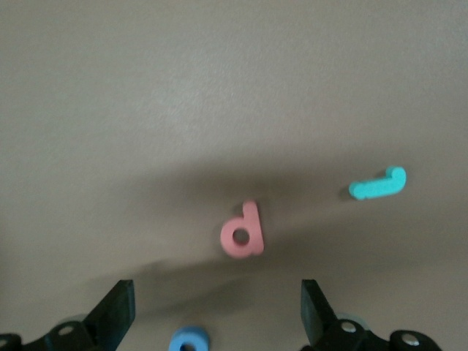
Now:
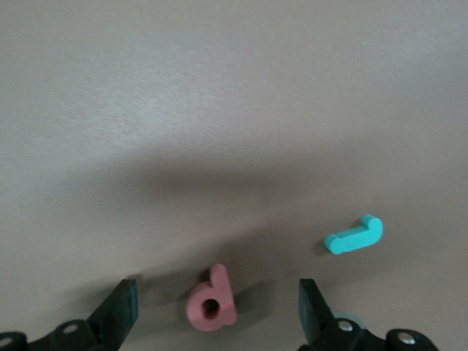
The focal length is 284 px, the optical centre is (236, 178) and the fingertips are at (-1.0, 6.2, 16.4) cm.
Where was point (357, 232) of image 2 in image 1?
[381, 180]
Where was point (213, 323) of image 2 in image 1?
[243, 250]
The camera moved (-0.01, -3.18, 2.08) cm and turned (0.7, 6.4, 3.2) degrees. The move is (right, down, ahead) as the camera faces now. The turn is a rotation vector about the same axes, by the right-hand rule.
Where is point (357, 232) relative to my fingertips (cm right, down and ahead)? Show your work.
Same point in image 1: (381, 180)
Lens distortion: small
With the camera's turn undone = (381, 180) rotated by (-0.7, -6.4, -3.2) degrees = (343, 176)
Parallax in y = 176 − 232 = -56 px
Pixels from centre = 176 − 178 = -2 px
Depth = (focal length × move down − pixels from centre × move ahead) / parallax = (284 × (-3.18) − (-2) × 2.08) / (-56) = (-903.12 − (-4.16)) / (-56) = -898.96 / (-56) = 16.1 cm
Right of the camera = (x − centre x) × depth / focal length = (357 − 236) × 16.1 / 284 = 6.9 cm
Down from the camera = (y − centre y) × depth / focal length = (232 − 178) × 16.1 / 284 = 3.1 cm
From the fingertips = (right, down, depth) − fingertips = (6.9, 3.1, 16.1) − (-1.0, 6.2, 16.4) = (7.9, -3.1, -0.3) cm
Would the fingertips close on that exact spot? no
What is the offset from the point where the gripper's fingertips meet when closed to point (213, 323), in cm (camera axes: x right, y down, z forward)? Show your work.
Same point in image 1: (243, 250)
Lens distortion: small
With the camera's turn undone = (243, 250) rotated by (-0.7, -6.4, -3.2) degrees = (215, 254)
Parallax in y = 254 − 323 = -69 px
Pixels from centre = 254 − 178 = 76 px
Depth = (focal length × move down − pixels from centre × move ahead) / parallax = (284 × (-3.18) − 76 × 2.08) / (-69) = (-903.12 − 158.08) / (-69) = -1061.2 / (-69) = 15.4 cm
Right of the camera = (x − centre x) × depth / focal length = (213 − 236) × 15.4 / 284 = -1.2 cm
Down from the camera = (y − centre y) × depth / focal length = (323 − 178) × 15.4 / 284 = 7.9 cm
From the fingertips = (right, down, depth) − fingertips = (-1.2, 7.9, 15.4) − (-1.0, 6.2, 16.4) = (-0.2, 1.7, -1.0) cm
Would the fingertips close on that exact spot? maybe
